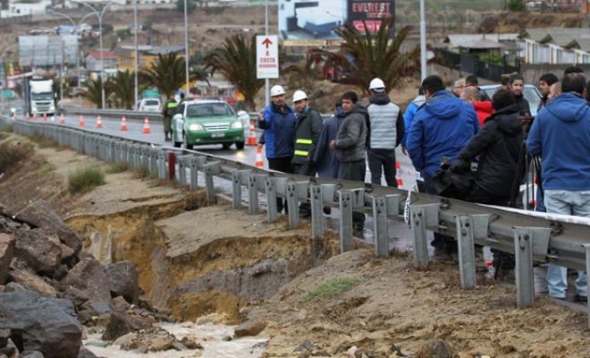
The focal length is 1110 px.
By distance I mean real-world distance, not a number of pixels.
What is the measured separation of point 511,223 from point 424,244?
1255 mm

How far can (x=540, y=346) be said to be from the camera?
6.76 m

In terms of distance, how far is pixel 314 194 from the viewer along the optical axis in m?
11.9

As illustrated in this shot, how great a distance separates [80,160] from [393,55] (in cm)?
1538

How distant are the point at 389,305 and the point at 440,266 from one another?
1102 millimetres

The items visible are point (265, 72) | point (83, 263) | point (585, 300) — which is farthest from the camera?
point (265, 72)

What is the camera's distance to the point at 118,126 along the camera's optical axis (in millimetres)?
53562

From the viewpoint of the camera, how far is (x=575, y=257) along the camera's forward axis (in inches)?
296

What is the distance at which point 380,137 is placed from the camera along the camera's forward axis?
517 inches

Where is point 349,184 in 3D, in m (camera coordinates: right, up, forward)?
(0.57, -0.06, 11.66)

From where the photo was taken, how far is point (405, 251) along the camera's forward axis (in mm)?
10531

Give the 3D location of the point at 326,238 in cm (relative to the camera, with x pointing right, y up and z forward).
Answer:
(34, -63, 1178)

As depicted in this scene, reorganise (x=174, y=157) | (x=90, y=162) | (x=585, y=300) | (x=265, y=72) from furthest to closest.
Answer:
(x=265, y=72) > (x=90, y=162) > (x=174, y=157) > (x=585, y=300)

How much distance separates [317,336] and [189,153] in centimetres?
1128

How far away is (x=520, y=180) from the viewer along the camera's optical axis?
9.47m

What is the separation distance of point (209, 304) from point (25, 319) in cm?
438

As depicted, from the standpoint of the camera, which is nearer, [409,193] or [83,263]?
[409,193]

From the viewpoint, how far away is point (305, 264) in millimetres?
11695

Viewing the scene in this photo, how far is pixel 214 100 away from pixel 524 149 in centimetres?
2377

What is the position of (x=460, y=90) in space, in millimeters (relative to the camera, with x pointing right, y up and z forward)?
(1896, 1007, 12695)

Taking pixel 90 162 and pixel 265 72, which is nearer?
pixel 90 162

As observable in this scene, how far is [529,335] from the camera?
704 cm

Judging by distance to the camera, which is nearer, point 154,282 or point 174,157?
point 154,282
